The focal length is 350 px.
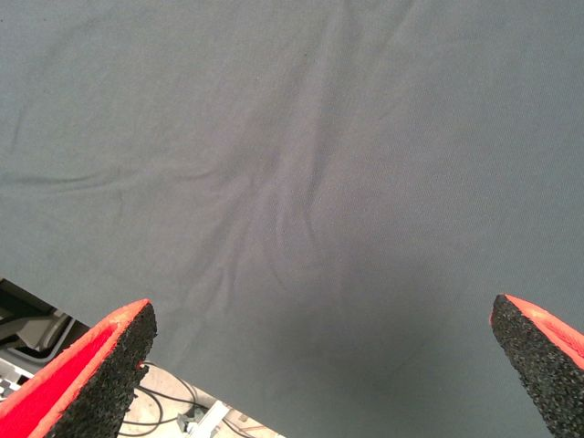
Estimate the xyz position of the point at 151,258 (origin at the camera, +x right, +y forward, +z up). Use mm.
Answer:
(-96, 235, -22)

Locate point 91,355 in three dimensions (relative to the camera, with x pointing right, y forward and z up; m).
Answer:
(-0.043, 0.074, -0.028)

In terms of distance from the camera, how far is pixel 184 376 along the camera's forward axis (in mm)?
249

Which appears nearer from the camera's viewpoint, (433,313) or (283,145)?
(283,145)

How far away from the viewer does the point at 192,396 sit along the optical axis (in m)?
1.179

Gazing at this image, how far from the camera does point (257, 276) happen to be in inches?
9.45

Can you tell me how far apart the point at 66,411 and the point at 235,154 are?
0.599ft

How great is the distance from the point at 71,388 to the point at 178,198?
0.572ft

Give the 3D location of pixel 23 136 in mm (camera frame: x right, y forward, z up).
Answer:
(-171, 219, 56)

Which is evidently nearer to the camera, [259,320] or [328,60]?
[328,60]

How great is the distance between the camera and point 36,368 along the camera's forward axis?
79.3 cm

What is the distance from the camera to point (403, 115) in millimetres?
226

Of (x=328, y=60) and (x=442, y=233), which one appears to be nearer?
(x=328, y=60)

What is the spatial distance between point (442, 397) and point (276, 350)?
0.127 meters

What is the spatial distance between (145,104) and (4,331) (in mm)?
648

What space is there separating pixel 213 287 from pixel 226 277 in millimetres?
11

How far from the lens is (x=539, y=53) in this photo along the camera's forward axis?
223mm

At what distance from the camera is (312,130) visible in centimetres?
22.5

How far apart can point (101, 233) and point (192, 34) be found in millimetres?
139

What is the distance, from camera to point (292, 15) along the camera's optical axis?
214 millimetres

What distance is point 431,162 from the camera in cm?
23.1
